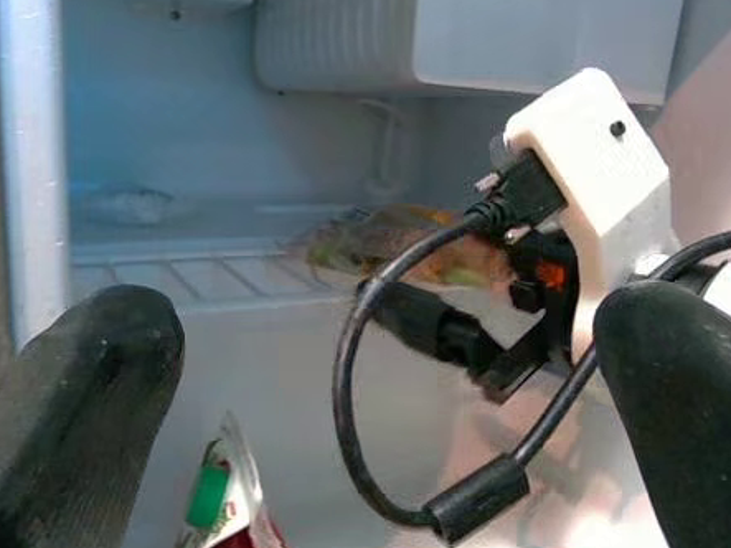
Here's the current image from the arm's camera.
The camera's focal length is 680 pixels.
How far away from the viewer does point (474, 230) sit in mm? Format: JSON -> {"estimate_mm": 211}
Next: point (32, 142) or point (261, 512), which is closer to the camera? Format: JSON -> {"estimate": "point (32, 142)"}
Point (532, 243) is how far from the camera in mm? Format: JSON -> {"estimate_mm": 232}
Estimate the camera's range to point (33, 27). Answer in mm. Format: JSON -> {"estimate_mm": 164}
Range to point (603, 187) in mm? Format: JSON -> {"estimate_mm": 212}
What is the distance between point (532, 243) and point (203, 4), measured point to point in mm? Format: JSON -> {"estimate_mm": 351}
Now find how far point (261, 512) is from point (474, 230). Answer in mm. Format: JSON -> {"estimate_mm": 185}
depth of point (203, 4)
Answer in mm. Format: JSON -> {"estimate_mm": 475}
